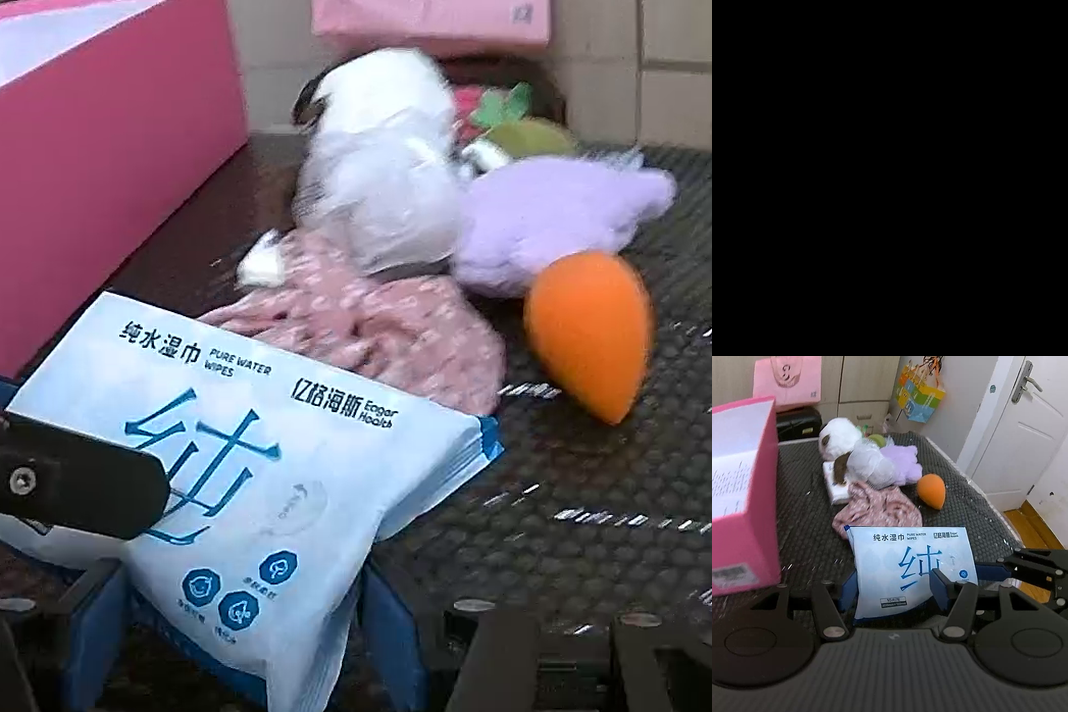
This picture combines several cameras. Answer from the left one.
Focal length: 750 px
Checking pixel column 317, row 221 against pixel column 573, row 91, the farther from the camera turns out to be pixel column 573, row 91.
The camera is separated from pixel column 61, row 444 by 4.9 in.
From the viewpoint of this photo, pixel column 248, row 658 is 5.0 in away.
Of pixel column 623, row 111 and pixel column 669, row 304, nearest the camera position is pixel column 669, row 304.
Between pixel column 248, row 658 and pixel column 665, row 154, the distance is 14.6 in.
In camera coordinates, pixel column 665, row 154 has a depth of 15.5 in.
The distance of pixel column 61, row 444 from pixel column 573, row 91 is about 44.8 in.
